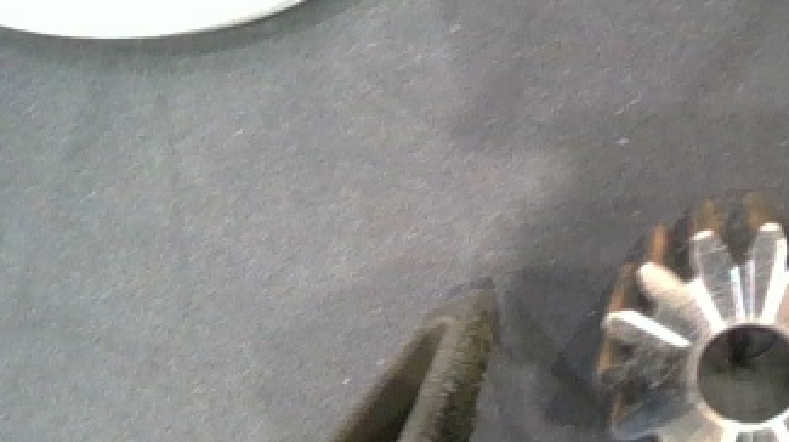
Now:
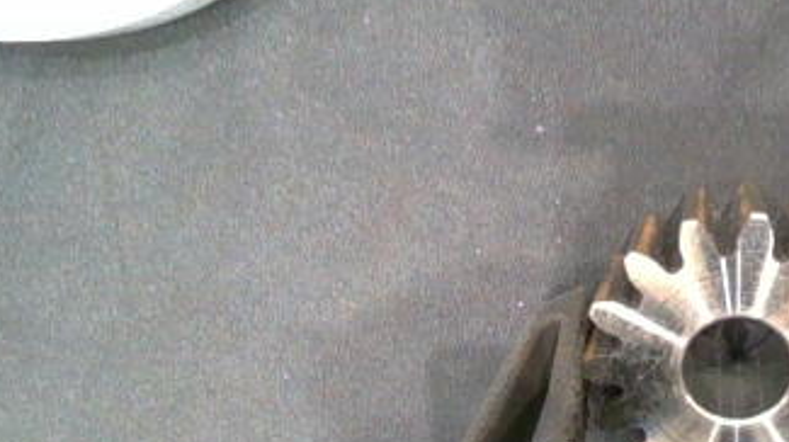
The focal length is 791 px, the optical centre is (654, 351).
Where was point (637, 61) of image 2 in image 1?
[724, 77]
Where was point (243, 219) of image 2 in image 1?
[313, 221]
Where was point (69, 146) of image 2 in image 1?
[136, 143]
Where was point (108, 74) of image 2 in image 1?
[183, 70]
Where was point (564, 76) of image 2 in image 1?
[651, 88]
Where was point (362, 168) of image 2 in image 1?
[440, 173]
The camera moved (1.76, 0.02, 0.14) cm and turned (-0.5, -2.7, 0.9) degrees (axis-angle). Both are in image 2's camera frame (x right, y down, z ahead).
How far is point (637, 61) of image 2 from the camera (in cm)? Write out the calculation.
Same point in image 1: (724, 77)
Lens distortion: small
Without the rotation = (724, 77) rotated by (0.5, 2.7, -0.9) degrees = (758, 66)
Parallax in x = 758 - 637 = 121 px
Pixels from centre = 758 - 654 = 104 px
Depth = (focal length · move right - pixels from centre · move ahead) / parallax = (791 · 1.76 - 104 · 0.14) / 121 = (1392.16 - 14.56) / 121 = 1377.6 / 121 = 11.4 cm
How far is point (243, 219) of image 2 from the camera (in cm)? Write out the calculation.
Same point in image 1: (313, 221)
Lens distortion: small
Without the rotation = (313, 221) rotated by (0.5, 2.7, -0.9) degrees = (354, 221)
Parallax in x = 354 - 243 = 111 px
Pixels from centre = 354 - 654 = -300 px
Depth = (focal length · move right - pixels from centre · move ahead) / parallax = (791 · 1.76 - (-300) · 0.14) / 111 = (1392.16 - (-42)) / 111 = 1434.16 / 111 = 12.9 cm
